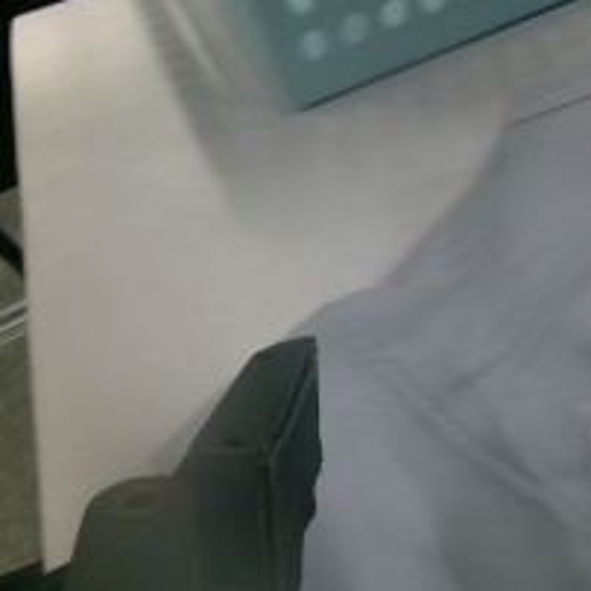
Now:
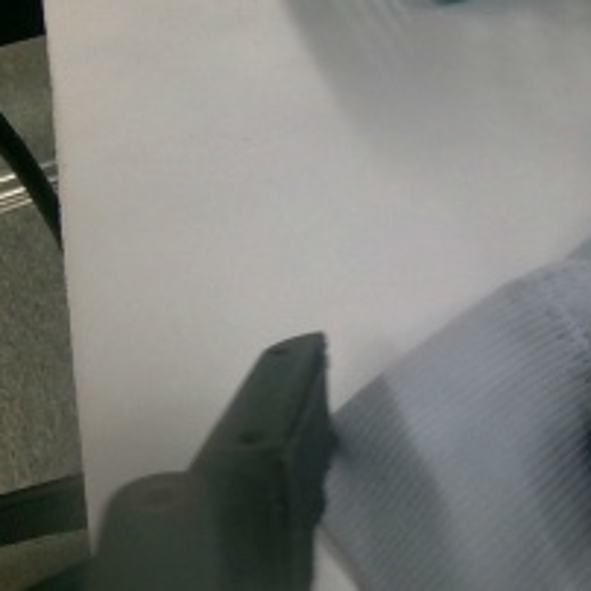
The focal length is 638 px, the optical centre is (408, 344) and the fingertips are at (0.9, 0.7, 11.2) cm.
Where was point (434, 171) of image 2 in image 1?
[291, 236]
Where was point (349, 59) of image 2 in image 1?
[233, 159]
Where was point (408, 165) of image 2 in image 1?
[273, 234]
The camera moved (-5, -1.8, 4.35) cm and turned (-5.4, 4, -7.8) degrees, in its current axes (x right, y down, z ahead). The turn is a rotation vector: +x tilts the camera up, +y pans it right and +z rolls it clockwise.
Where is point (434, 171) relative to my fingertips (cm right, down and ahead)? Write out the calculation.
In image 1: (291, 236)
Lens distortion: small
Without the rotation = (291, 236) rotated by (5.4, -4, 7.8) degrees = (262, 152)
Shift in x = 262 - 434 = -172 px
Pixels from centre = 262 - 408 = -146 px
Depth = (focal length * move right - pixels from centre * move ahead) / shift = (638 * (-5) - (-146) * 4.35) / (-172) = (-3190 - (-635.1)) / (-172) = -2554.9 / (-172) = 14.9 cm
Right of the camera = (x - centre x) * depth / focal length = (434 - 408) * 14.9 / 638 = 0.6 cm
Down from the camera = (y - centre y) * depth / focal length = (171 - 344) * 14.9 / 638 = -4.0 cm
Offset = (right, down, depth) - fingertips = (0.6, -4.0, 14.9) - (0.9, 0.7, 11.2) = (-0.3, -4.7, 3.7) cm
Would the fingertips close on that exact spot? no
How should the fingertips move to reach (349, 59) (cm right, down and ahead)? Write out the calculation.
In image 1: (233, 159)
Lens distortion: small
Without the rotation = (233, 159) rotated by (5.4, -4, 7.8) degrees = (210, 60)
Shift in x = 210 - 349 = -139 px
Pixels from centre = 210 - 408 = -198 px
Depth = (focal length * move right - pixels from centre * move ahead) / shift = (638 * (-5) - (-198) * 4.35) / (-139) = (-3190 - (-861.3)) / (-139) = -2328.7 / (-139) = 16.8 cm
Right of the camera = (x - centre x) * depth / focal length = (349 - 408) * 16.8 / 638 = -1.6 cm
Down from the camera = (y - centre y) * depth / focal length = (59 - 344) * 16.8 / 638 = -7.5 cm
Offset = (right, down, depth) - fingertips = (-1.6, -7.5, 16.8) - (0.9, 0.7, 11.2) = (-2.5, -8.2, 5.6) cm
Would the fingertips close on that exact spot? no
